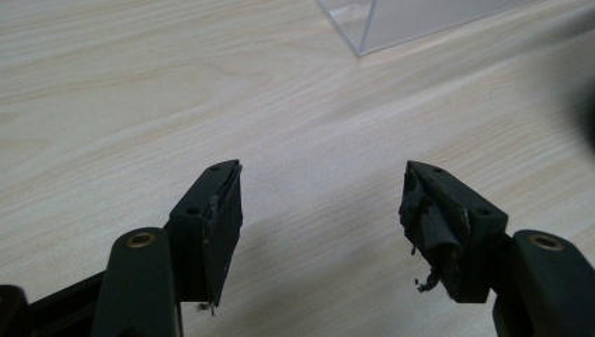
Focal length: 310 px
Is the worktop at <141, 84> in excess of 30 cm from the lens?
No.

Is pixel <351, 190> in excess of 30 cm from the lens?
No.

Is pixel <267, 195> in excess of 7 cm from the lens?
Yes.

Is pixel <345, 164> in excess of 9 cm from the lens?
Yes.

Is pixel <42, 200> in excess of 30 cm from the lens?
No.

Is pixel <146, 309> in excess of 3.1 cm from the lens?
Yes.

